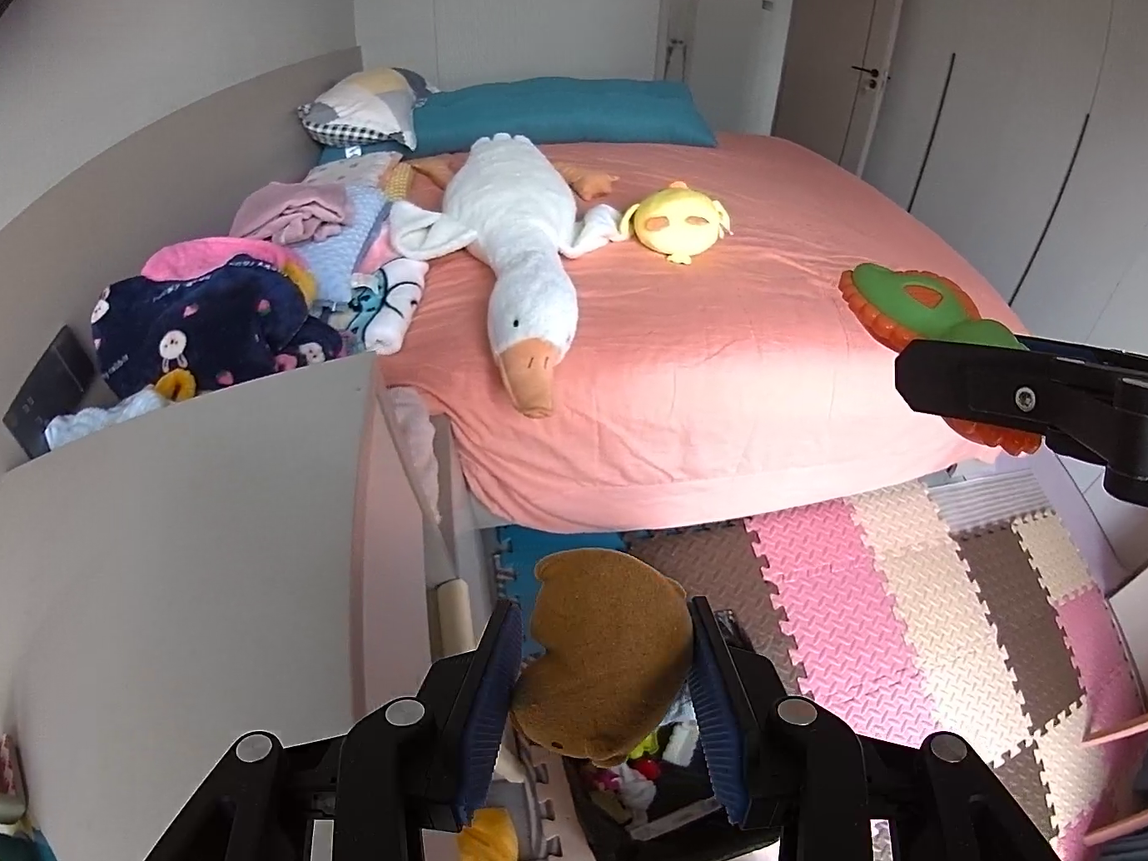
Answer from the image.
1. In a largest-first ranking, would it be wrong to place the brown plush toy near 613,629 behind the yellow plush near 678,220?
no
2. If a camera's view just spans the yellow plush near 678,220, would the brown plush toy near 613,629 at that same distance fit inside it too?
yes
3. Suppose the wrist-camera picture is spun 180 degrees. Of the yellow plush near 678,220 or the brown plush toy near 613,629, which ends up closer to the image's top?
the brown plush toy
